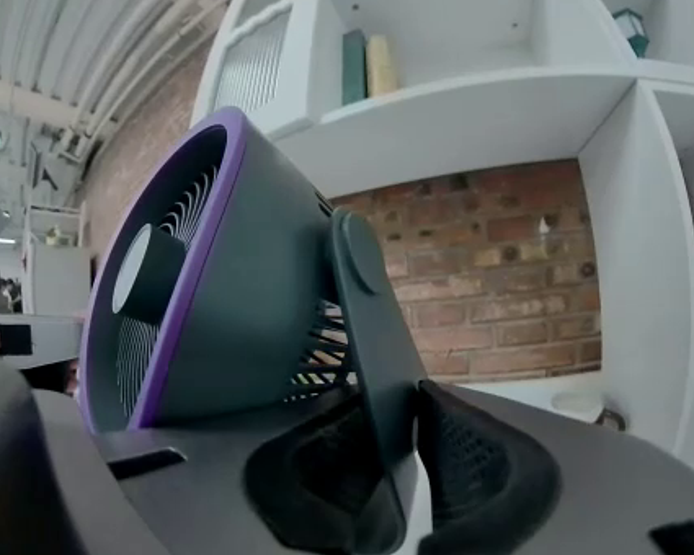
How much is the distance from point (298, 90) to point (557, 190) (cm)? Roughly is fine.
55 cm
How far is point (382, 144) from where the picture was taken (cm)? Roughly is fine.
35 cm
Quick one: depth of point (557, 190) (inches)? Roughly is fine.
16 in
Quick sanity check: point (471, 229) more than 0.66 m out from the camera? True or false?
False
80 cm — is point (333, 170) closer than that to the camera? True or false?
True
